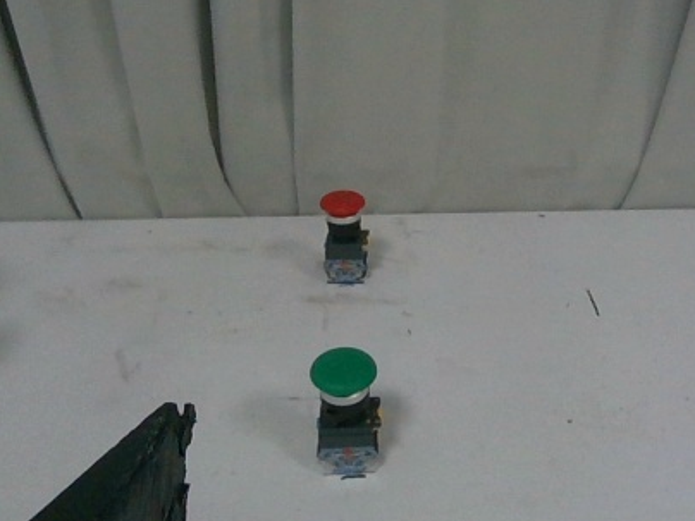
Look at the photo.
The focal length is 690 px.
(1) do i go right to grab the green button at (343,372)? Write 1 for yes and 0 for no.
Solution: 0
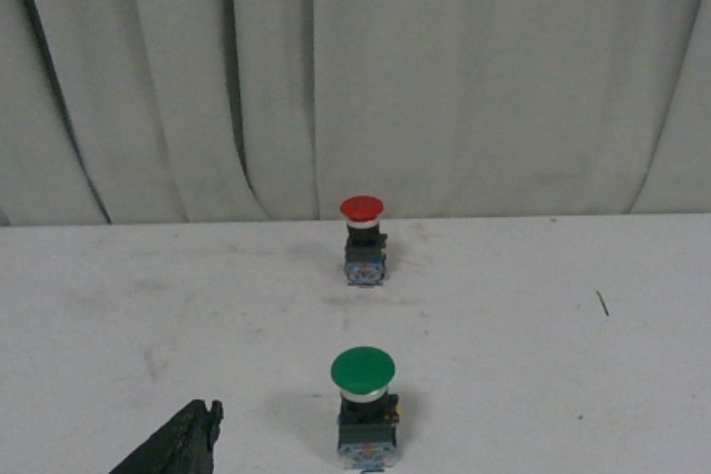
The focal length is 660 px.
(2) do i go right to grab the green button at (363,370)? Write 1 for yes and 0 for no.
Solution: 0
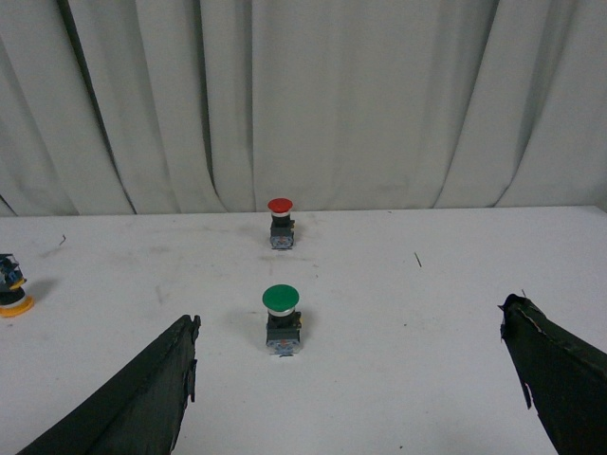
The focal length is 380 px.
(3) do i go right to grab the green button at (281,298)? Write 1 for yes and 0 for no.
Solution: 0
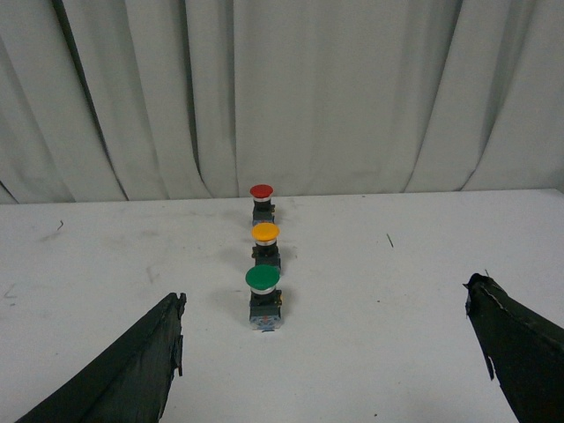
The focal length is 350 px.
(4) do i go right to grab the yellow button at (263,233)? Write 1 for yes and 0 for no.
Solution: 0
